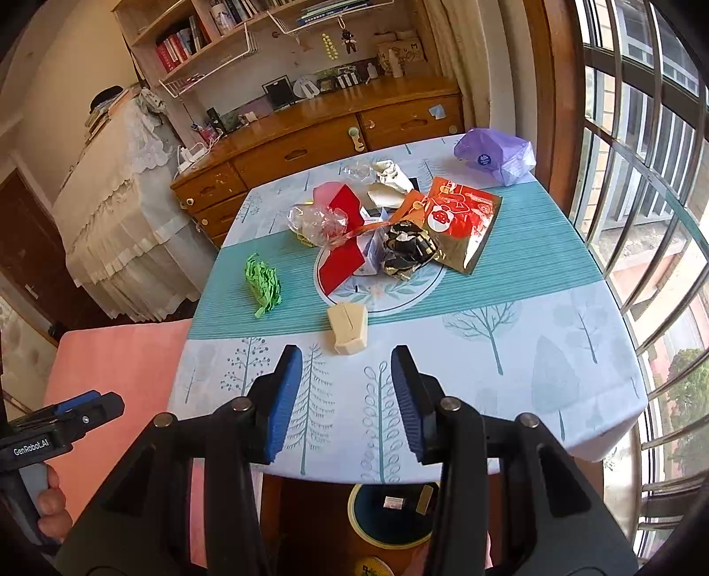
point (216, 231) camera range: 1.195 meters
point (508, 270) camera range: 0.310 meters
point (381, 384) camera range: 0.281 meters
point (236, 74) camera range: 0.980 meters
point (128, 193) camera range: 0.956 meters
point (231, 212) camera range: 1.102 meters
